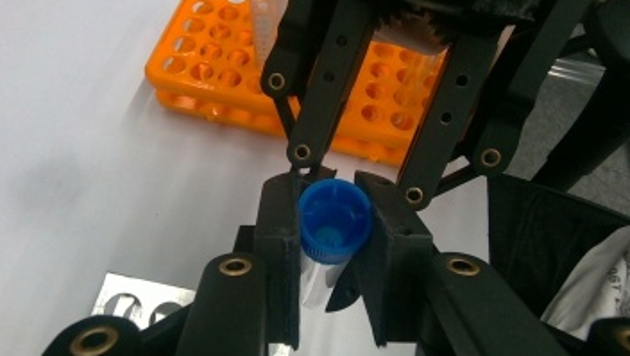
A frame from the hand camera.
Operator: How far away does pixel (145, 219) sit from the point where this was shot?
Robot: Looks like 283 mm.
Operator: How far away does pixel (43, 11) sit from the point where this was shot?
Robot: Looks like 359 mm.
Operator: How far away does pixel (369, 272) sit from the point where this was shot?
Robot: Looks like 88 mm.
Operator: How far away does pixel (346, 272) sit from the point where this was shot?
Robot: Looks like 109 mm.
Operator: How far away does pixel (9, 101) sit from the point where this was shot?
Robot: Looks like 311 mm.
